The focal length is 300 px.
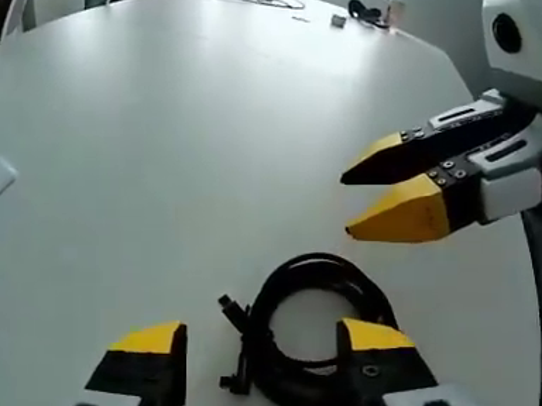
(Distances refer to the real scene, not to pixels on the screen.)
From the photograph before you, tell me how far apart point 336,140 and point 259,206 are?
150 mm

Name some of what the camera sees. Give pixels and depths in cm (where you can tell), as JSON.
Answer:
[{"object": "coiled black cable", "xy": [318, 333]}, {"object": "white table", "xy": [155, 140], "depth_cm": 27.8}]

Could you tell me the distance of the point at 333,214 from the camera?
256mm

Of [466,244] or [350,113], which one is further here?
[350,113]

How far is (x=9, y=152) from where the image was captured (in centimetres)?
22.3

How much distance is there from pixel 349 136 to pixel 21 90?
47.5 cm

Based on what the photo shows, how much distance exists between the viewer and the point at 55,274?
0.538ft

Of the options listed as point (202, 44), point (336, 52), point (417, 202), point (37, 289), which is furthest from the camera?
point (336, 52)

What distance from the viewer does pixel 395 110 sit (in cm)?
44.6

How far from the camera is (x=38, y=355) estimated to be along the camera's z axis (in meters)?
0.124

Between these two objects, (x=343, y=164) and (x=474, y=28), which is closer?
(x=343, y=164)

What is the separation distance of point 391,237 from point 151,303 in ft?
0.481

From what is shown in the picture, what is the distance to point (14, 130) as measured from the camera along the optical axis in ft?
0.807

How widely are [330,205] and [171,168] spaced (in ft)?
0.482

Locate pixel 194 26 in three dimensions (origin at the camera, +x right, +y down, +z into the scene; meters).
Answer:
(-0.172, -0.401, 0.574)

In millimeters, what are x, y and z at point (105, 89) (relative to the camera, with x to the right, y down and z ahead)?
(-218, -149, 329)

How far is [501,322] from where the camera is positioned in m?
0.205

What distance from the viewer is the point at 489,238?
0.919 feet
